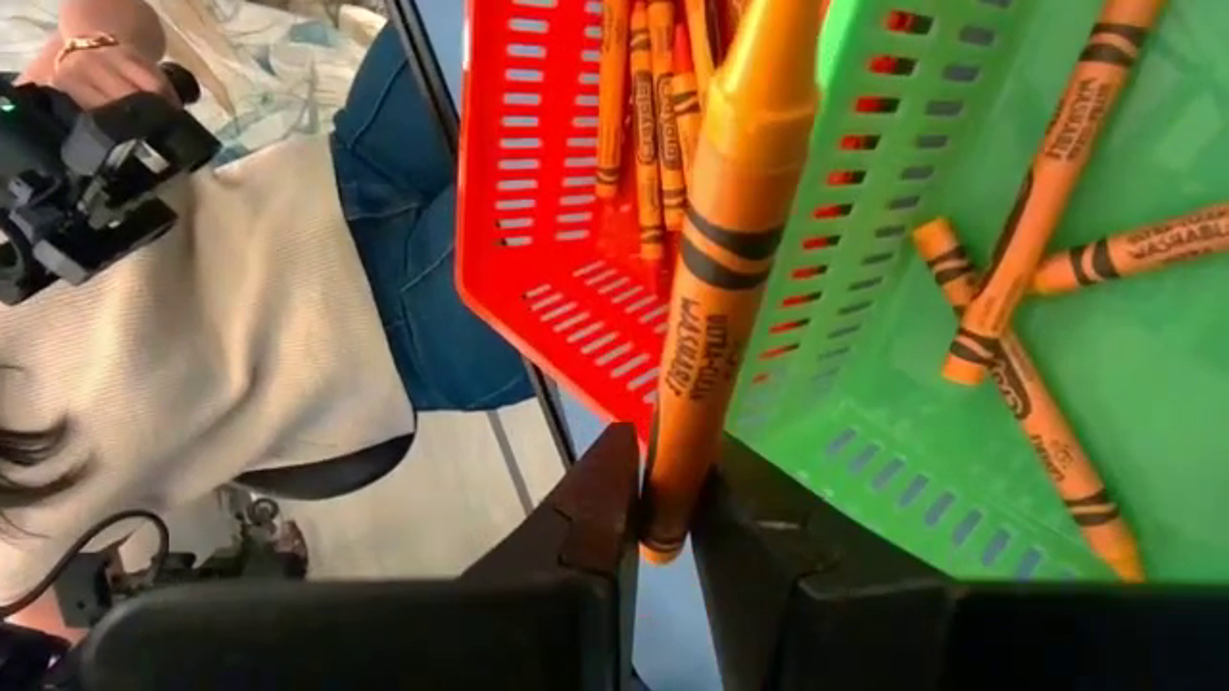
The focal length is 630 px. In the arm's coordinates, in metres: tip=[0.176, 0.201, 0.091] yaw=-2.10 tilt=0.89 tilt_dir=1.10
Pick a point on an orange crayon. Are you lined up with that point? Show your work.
Orange crayon: at (1132, 246)
Where the gripper would land if lowered straight down: (915, 333)
Offset right in the image ≈ 0.039 m
Offset up in the image ≈ 0.031 m
Image right, in the arm's axes = (cos(yaw), sin(yaw)) = (cos(-2.10), sin(-2.10)) = (-0.505, -0.863)
Image up, in the arm's axes = (-sin(yaw), cos(yaw)) = (0.863, -0.505)
Move = offset right * image right + offset up * image up = 0.039 * (-0.505, -0.863) + 0.031 * (0.863, -0.505) = (0.007, -0.049) m
Goal = tip + move = (0.176, 0.201) + (0.007, -0.049) = (0.183, 0.152) m
Distance to move = sqrt(0.007^2 + (-0.049)^2) = 0.049 m
Lined up (within 0.02 m)? 0.049 >= 0.02, so no
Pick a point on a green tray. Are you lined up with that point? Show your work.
Green tray: at (903, 411)
Where the gripper would land if lowered straight down: (915, 333)
Offset right in the image ≈ 0.001 m
Offset up in the image ≈ -0.022 m
Image right, in the arm's axes = (cos(yaw), sin(yaw)) = (cos(-2.10), sin(-2.10)) = (-0.505, -0.863)
Image up, in the arm's axes = (-sin(yaw), cos(yaw)) = (0.863, -0.505)
Move = offset right * image right + offset up * image up = 0.001 * (-0.505, -0.863) + (-0.022) * (0.863, -0.505) = (-0.019, 0.010) m
Goal = tip + move = (0.176, 0.201) + (-0.019, 0.010) = (0.157, 0.211) m
Distance to move = sqrt((-0.019)^2 + 0.010^2) = 0.021 m
Lined up (within 0.02 m)? 0.021 >= 0.02, so no
